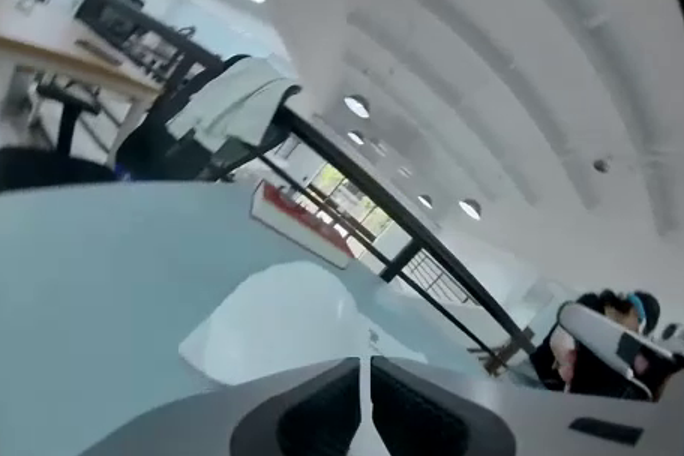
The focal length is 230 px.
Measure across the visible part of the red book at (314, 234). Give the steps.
Actual size ≈ 27.6 cm
Endpoints: (254, 194), (350, 258)
Size in the image = √((350 − 254)² + (258 − 194)²) = 115 px
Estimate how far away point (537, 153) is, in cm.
327.6
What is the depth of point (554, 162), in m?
3.13
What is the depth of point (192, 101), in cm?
58.3
